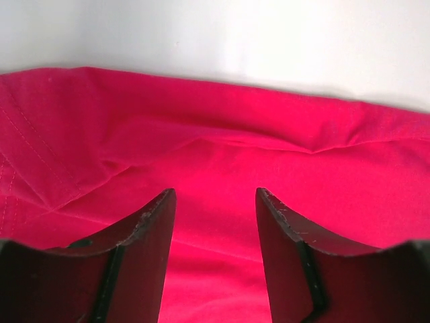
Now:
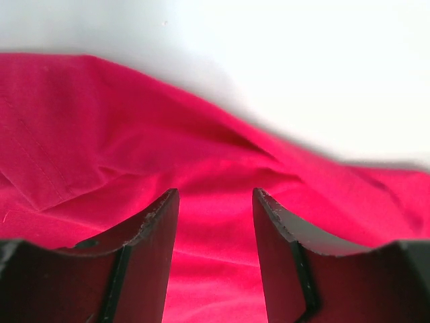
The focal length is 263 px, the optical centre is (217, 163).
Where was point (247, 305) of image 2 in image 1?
[245, 305]
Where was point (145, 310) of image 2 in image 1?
on the gripper
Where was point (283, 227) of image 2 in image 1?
on the gripper
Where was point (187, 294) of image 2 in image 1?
[189, 292]
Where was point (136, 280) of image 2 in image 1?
on the gripper
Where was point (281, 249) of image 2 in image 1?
on the gripper
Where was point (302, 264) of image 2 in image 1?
on the gripper
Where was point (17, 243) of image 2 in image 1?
on the gripper
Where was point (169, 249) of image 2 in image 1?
on the gripper
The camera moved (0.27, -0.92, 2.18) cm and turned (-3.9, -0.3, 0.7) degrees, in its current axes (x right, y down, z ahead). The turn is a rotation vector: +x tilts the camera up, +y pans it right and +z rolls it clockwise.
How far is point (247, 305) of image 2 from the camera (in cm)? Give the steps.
Same point in image 1: (245, 305)
Lens distortion: small
With the camera's turn undone = (245, 305) rotated by (3.9, 0.3, -0.7) degrees = (247, 282)
Parallax in y = 282 - 305 = -23 px
Pixels from centre = 282 - 163 = 119 px
Depth = (focal length * move down - pixels from centre * move ahead) / parallax = (263 * (-0.92) - 119 * 2.18) / (-23) = (-241.96 - 259.42) / (-23) = -501.38 / (-23) = 21.8 cm
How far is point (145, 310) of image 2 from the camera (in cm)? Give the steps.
Same point in image 1: it moves with the camera, so can't triangulate
Depth ~ 8.1 cm
